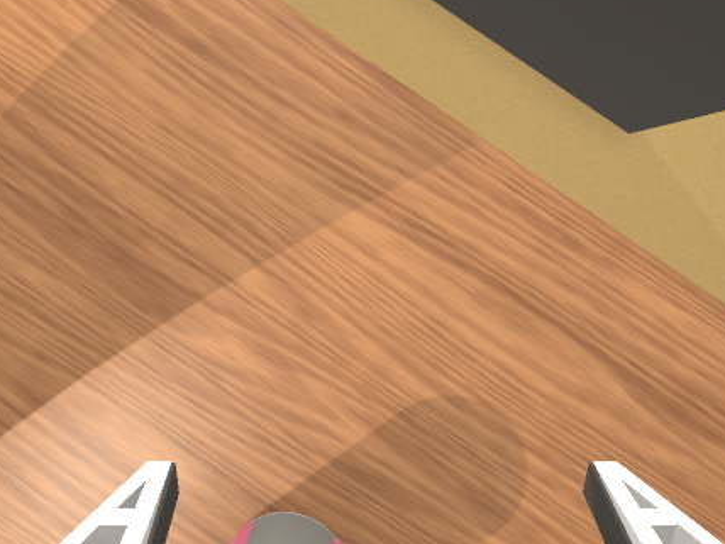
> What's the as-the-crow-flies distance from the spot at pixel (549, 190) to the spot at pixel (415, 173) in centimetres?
6.7 centimetres
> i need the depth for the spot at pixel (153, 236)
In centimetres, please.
33.7 centimetres
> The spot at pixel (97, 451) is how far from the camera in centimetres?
35.1 centimetres
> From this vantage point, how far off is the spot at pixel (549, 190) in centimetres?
33.0 centimetres
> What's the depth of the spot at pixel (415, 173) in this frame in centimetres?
33.0 centimetres
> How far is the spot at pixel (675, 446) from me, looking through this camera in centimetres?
34.4 centimetres
